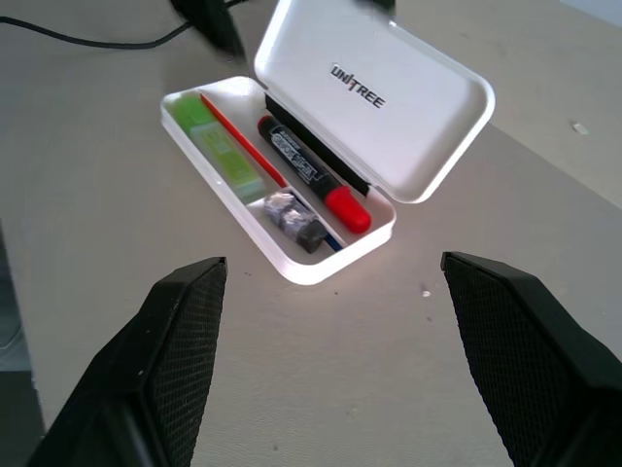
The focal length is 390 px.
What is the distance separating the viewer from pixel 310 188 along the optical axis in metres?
0.27

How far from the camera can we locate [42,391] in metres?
0.18

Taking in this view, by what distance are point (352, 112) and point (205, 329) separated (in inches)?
8.84

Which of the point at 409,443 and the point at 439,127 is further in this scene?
the point at 439,127

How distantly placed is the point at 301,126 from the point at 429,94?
103mm

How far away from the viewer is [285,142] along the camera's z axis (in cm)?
28.2

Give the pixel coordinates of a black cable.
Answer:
(118, 46)

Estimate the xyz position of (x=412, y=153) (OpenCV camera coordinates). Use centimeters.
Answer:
(6.9, -5.0, 24.3)

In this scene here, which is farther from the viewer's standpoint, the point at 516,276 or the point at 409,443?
the point at 409,443

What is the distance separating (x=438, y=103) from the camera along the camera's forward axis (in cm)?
22.7

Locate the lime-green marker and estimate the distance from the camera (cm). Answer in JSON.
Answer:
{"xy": [220, 146], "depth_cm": 27.8}

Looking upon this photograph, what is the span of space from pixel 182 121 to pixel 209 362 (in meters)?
0.25

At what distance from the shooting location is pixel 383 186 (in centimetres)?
25.6

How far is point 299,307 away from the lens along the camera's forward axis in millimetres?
224

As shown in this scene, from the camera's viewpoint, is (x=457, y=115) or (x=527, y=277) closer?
(x=527, y=277)

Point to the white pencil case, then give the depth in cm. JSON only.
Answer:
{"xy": [292, 267], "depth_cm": 22.0}

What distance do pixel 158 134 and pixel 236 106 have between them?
68 millimetres

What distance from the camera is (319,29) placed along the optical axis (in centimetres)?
28.5

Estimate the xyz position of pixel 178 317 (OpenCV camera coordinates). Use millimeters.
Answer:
(-23, 15, 69)

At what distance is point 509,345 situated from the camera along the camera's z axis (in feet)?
0.23

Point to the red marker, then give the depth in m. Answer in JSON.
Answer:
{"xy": [312, 181], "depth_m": 0.266}
